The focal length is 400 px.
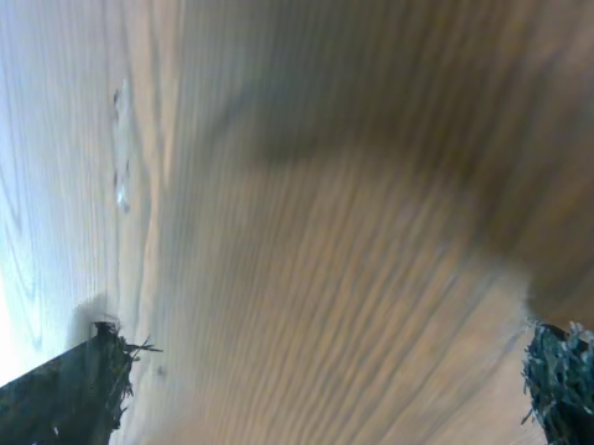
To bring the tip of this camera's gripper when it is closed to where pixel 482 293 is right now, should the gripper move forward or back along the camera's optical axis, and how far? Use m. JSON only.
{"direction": "forward", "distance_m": 0.018}

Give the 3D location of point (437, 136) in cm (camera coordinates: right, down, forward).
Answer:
(3.9, -2.4, 10.8)

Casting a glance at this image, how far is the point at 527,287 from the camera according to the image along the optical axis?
4.08 inches

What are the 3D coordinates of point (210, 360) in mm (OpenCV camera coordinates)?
(-48, 78, 229)

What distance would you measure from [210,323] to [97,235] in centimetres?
12.5

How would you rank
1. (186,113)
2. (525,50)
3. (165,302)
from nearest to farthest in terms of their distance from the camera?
1. (525,50)
2. (186,113)
3. (165,302)

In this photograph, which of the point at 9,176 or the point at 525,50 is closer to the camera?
the point at 525,50

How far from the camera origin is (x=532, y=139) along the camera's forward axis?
9.3cm

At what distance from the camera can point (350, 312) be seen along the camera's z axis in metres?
0.149

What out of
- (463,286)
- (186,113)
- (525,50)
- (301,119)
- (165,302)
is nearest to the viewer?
(525,50)

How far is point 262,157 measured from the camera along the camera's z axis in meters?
0.156

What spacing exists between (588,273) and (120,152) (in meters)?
0.225

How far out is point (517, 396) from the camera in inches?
4.48

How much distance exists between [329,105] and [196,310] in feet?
0.474

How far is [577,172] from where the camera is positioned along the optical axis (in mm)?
89

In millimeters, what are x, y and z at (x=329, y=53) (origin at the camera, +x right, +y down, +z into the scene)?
(10, -52, 124)

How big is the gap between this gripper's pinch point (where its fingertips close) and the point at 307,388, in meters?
0.093

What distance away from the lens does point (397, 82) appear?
11.2 cm

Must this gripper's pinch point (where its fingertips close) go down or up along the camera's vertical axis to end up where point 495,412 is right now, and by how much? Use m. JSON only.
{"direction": "down", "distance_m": 0.024}

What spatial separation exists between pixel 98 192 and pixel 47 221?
0.123 m

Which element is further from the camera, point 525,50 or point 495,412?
point 495,412

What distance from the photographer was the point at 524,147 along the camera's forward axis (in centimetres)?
9.5

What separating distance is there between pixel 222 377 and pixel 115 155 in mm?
140

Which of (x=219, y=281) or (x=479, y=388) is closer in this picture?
(x=479, y=388)

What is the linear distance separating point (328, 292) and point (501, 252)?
0.067 metres

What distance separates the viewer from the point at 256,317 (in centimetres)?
18.8

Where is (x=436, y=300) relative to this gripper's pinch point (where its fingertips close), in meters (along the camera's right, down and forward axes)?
(0.039, -0.010, 0.028)
